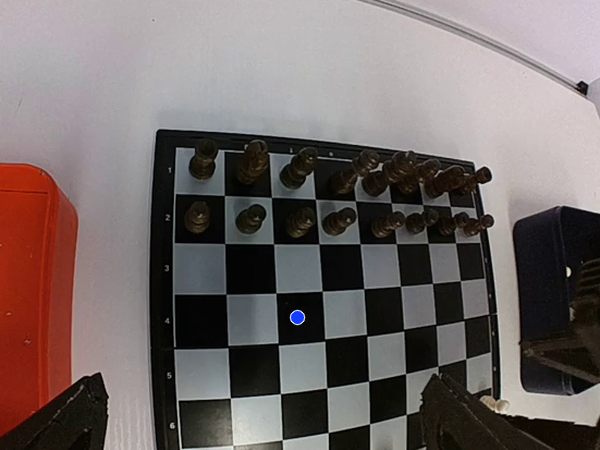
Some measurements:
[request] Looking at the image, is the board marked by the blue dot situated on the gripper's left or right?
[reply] Right!
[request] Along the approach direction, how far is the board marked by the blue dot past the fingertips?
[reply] 0.117m from the fingertips.
